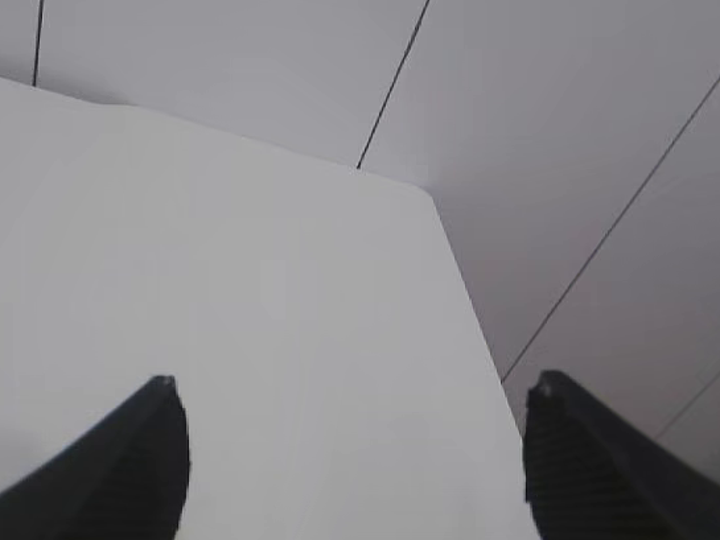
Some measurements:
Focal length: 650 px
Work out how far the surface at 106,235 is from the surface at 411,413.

Looks like 315mm.

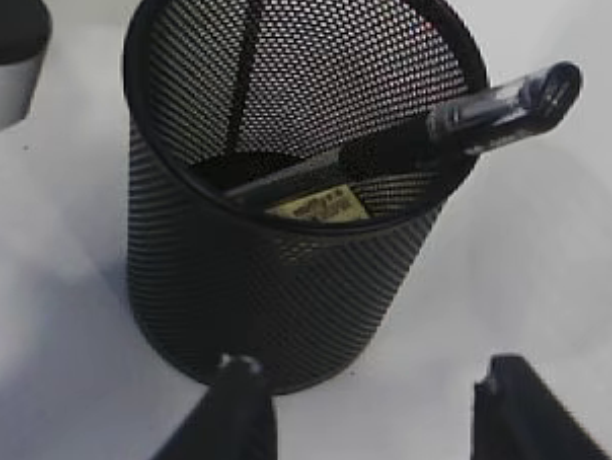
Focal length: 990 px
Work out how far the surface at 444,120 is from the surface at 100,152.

Looks like 147mm.

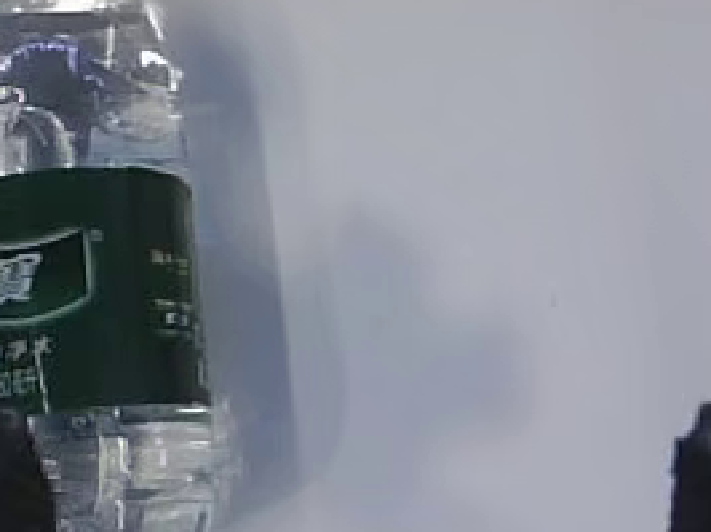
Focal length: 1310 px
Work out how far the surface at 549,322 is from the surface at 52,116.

Looks like 133mm.

